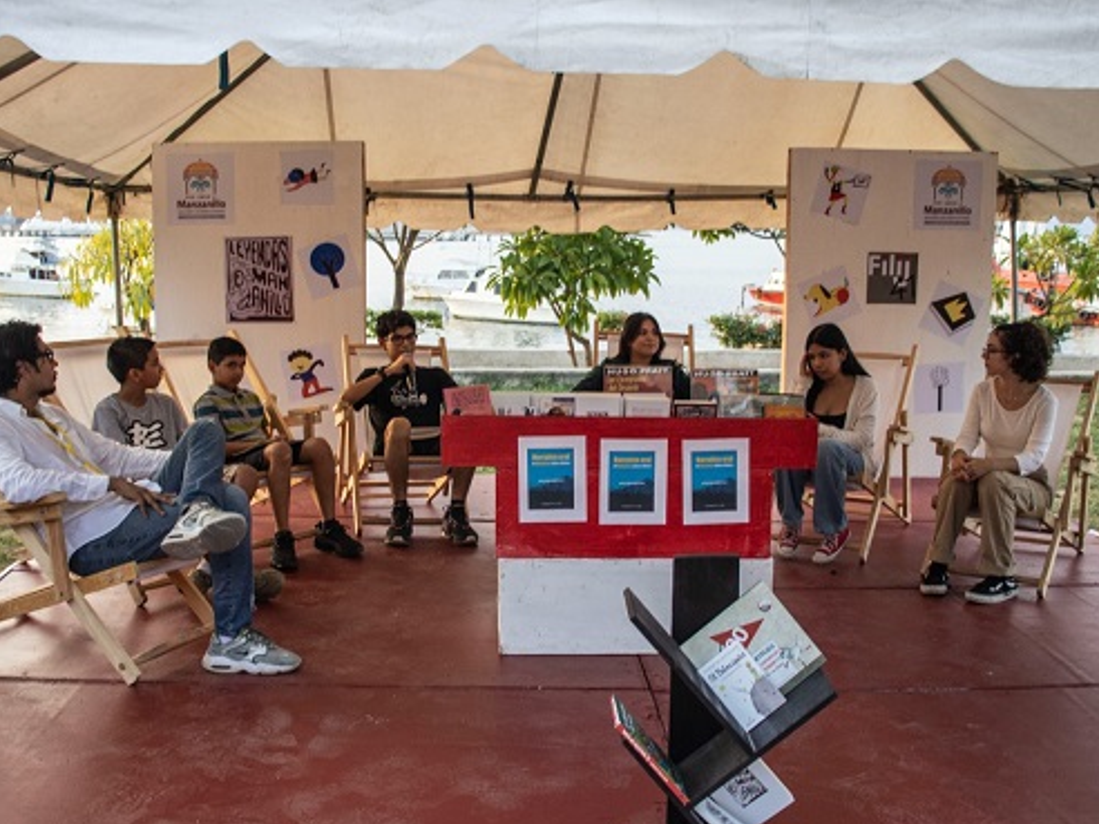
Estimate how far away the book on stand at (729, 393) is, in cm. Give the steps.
Edge pixels: (691, 392), (759, 392)
Real size ≈ 25.2 cm
Size in the image = 759 − 691 = 68 px
Focal length ≈ 1090 px
Depth = focal length × real size / size in the image = 1090 × 25.2 / 68 = 403.9 cm
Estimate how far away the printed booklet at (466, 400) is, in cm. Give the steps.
Edge pixels: (444, 402), (492, 400)
Real size ≈ 16.6 cm
Size in the image = √((492 − 444)² + (402 − 400)²) = 48 px
Depth = focal length × real size / size in the image = 1090 × 16.6 / 48 = 377.0 cm
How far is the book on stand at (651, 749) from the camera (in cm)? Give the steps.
Edge pixels: (610, 705), (691, 803)
Real size ≈ 25.6 cm
Size in the image = √((691 − 610)² + (803 − 705)²) = 127 px
Depth = focal length × real size / size in the image = 1090 × 25.6 / 127 = 219.7 cm
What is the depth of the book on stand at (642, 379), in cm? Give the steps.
Edge pixels: (602, 380), (672, 381)
Real size ≈ 27.1 cm
Size in the image = √((672 − 602)² + (381 − 380)²) = 70 px
Depth = focal length × real size / size in the image = 1090 × 27.1 / 70 = 422.0 cm
